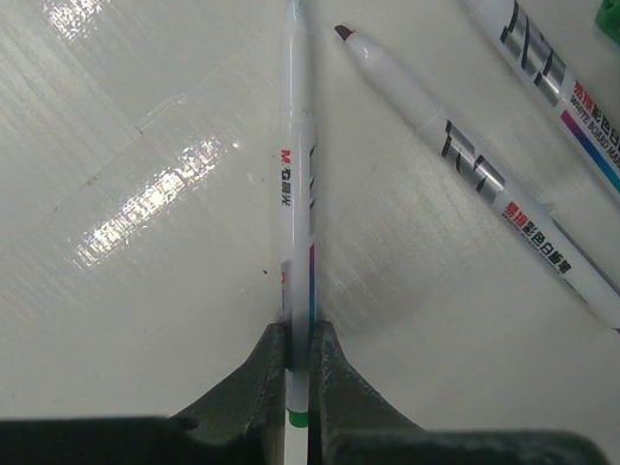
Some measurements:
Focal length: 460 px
What distance separates the point at [66, 358] from the point at [120, 120]? Give it in millimetres.
Approx. 80 mm
the camera and the point at [532, 275] less than 300 mm apart?
Yes
So how far away from us is the point at [611, 193] in this picture? Give it in millimetres.
Approx. 135 mm
Report the depth difference of the point at [148, 335] with respect to the point at [81, 85]. Give it in millimetres.
Approx. 24 mm
